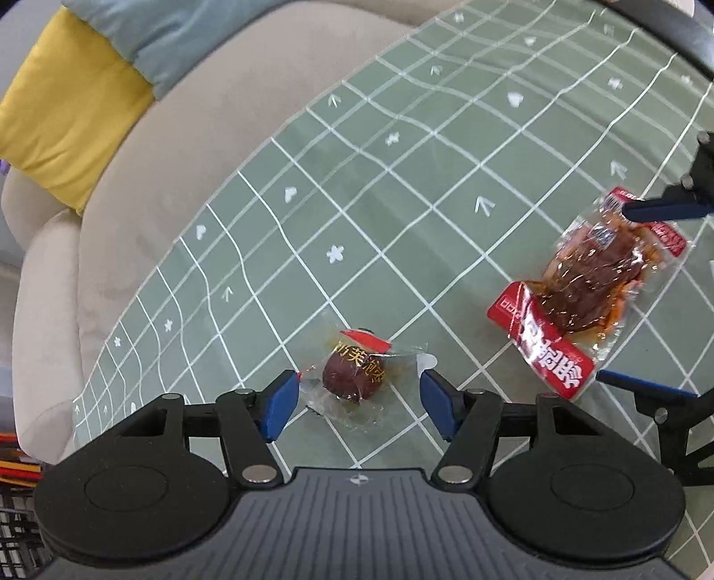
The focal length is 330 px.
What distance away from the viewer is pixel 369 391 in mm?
179

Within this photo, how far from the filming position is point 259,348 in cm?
24.3

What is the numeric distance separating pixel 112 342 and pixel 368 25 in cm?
52.8

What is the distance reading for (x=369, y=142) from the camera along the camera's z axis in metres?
0.256

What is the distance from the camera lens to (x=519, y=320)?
0.160 meters

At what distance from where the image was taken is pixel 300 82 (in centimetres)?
32.0

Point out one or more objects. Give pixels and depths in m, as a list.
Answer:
- green checked cloth (402,179): 0.231 m

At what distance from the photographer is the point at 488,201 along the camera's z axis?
0.656 ft

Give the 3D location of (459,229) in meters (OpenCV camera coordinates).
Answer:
(0.064, -0.044, 0.203)

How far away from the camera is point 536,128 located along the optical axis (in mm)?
197

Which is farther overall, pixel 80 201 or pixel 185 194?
pixel 80 201

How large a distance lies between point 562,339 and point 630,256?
6.7 centimetres

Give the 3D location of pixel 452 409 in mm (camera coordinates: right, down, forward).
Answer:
(30, 36, 101)

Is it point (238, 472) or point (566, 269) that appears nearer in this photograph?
point (238, 472)

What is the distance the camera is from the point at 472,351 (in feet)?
0.594

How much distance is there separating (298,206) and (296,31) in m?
0.332

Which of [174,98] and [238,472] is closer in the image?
[238,472]

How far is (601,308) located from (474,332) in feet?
0.251
